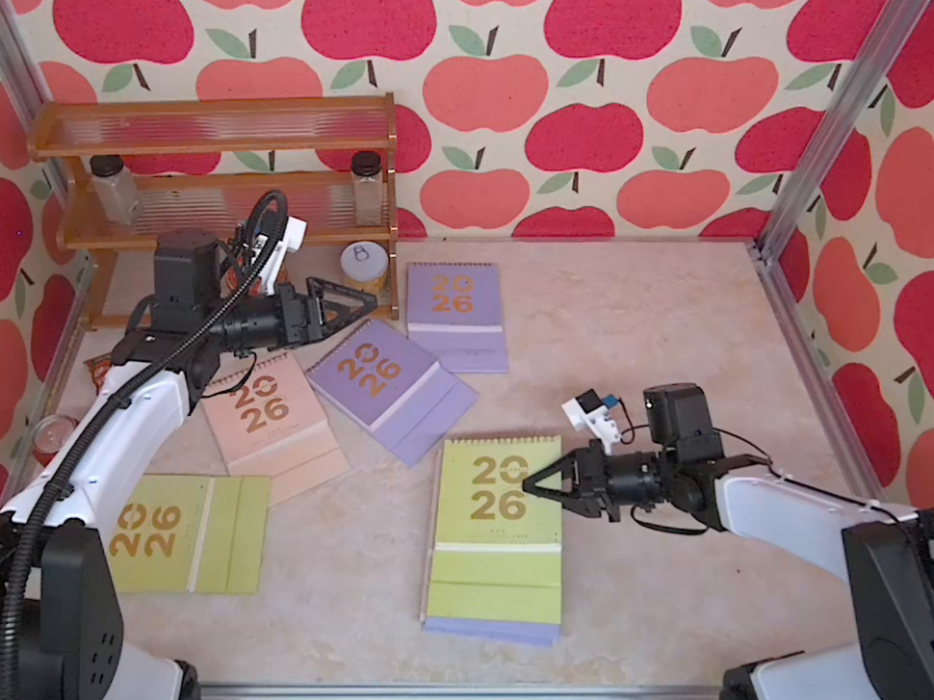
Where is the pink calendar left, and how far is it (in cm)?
(270, 423), 99.3 cm
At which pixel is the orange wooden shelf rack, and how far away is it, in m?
(324, 169), 1.159 m
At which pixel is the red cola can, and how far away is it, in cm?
(50, 430), 86.8 cm
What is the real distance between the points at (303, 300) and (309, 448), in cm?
34.3
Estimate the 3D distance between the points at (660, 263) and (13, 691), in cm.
109.8
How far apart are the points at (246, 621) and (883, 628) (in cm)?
64.3
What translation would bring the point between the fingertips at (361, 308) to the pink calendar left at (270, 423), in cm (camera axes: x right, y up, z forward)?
-13.9, -16.2, 21.2
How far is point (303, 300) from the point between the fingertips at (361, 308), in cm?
9.8
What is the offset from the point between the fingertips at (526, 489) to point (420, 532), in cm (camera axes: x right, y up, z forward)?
-12.5, -7.1, 6.0
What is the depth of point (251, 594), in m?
0.855
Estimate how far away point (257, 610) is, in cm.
84.9
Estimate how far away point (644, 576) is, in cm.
86.4
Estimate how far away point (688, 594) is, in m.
0.856
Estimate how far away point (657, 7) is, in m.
0.961
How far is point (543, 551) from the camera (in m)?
0.785
